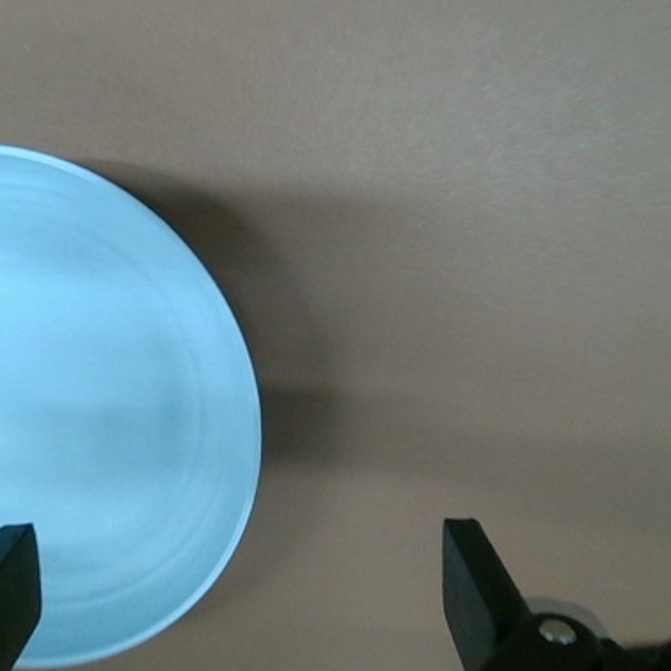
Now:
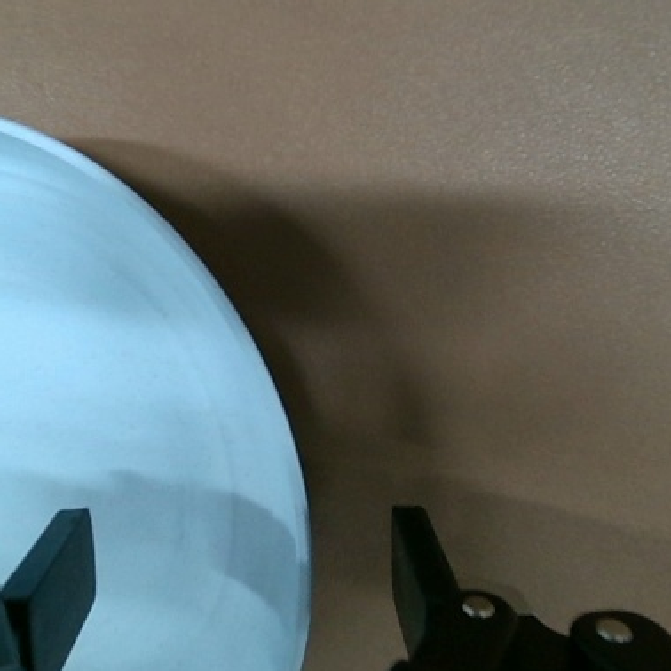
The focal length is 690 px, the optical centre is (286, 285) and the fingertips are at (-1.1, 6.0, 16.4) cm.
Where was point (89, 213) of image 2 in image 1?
[90, 210]
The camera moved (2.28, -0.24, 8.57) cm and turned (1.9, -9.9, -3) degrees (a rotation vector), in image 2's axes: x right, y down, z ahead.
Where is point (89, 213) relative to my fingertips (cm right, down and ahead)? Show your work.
Match in image 1: (90, 210)
Lens distortion: small
Without the rotation = (90, 210) rotated by (-1.9, 9.9, 3) degrees = (218, 228)
Parallax in x = 218 − 89 = 129 px
Pixels from centre = 218 − 286 = -68 px
Depth = (focal length × move right − pixels from centre × move ahead) / parallax = (690 × 2.28 − (-68) × 8.57) / 129 = (1573.2 − (-582.76)) / 129 = 2155.96 / 129 = 16.7 cm
Right of the camera = (x − centre x) × depth / focal length = (89 − 286) × 16.7 / 690 = -4.8 cm
Down from the camera = (y − centre y) × depth / focal length = (213 − 285) × 16.7 / 690 = -1.7 cm
Offset = (right, down, depth) − fingertips = (-4.8, -1.7, 16.7) − (-1.1, 6.0, 16.4) = (-3.7, -7.7, 0.3) cm
Would the fingertips close on that exact spot? no
